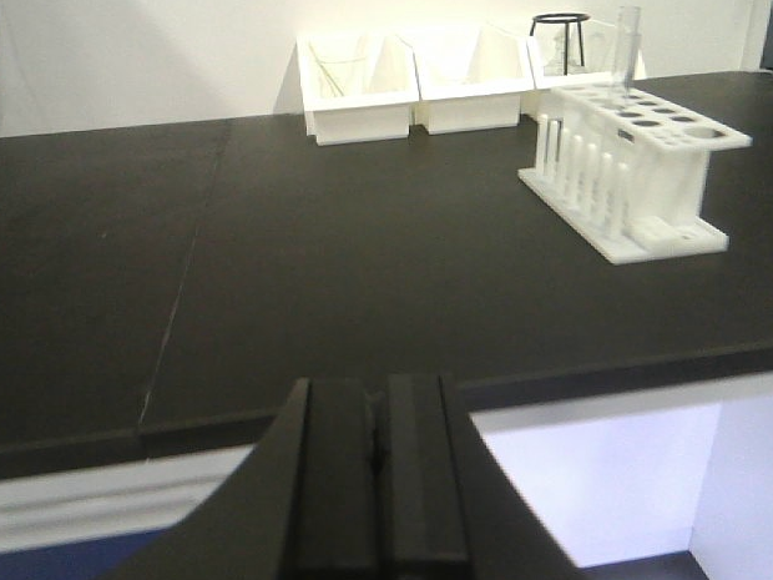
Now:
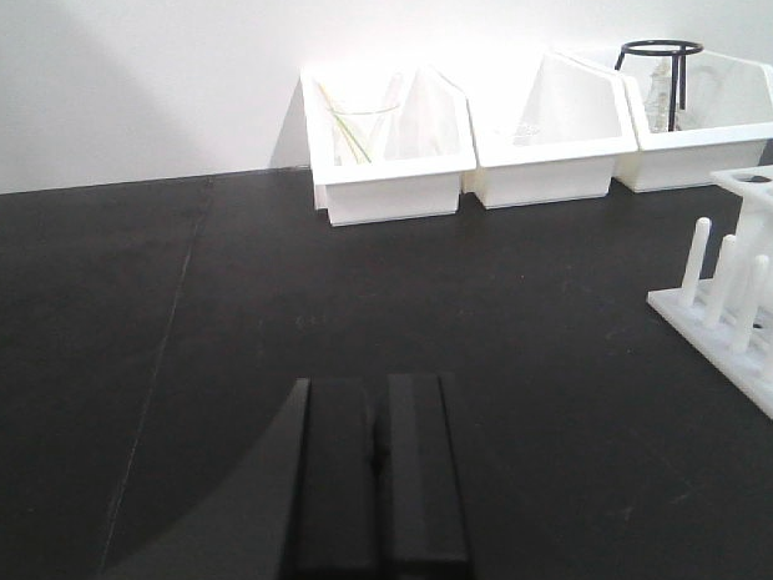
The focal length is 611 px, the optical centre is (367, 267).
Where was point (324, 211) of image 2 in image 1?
[313, 136]
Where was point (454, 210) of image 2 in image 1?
[406, 134]
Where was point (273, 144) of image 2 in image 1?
[276, 94]
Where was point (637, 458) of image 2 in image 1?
[483, 238]
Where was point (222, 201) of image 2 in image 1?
[238, 133]
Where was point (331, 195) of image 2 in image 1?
[317, 120]
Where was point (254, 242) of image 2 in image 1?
[263, 154]
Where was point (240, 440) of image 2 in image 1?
[256, 238]
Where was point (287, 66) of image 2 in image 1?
[286, 34]
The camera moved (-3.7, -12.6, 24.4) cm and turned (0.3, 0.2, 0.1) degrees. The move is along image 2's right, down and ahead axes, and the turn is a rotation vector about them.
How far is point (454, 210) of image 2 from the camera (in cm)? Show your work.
Match in image 1: (406, 134)
Lens distortion: small
Corrected for the turn = (406, 134) rotated by (-0.3, -0.2, -0.1) degrees = (404, 137)
Disparity in y = 137 - 210 = -73 px
Pixels from centre = 137 - 267 = -130 px
Depth = (focal length * move down - pixels from centre * move ahead) / disparity = (611 * (-12.6) - (-130) * 24.4) / (-73) = (-7698.6 - (-3172)) / (-73) = -4526.6 / (-73) = 62.0 cm
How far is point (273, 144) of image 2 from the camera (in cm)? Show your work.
Match in image 1: (276, 94)
Lens distortion: small
Corrected for the turn = (276, 94) rotated by (-0.3, -0.2, -0.1) degrees = (274, 98)
Disparity in y = 98 - 144 = -46 px
Pixels from centre = 98 - 267 = -169 px
Depth = (focal length * move down - pixels from centre * move ahead) / disparity = (611 * (-12.6) - (-169) * 24.4) / (-46) = (-7698.6 - (-4123.6)) / (-46) = -3575 / (-46) = 77.7 cm
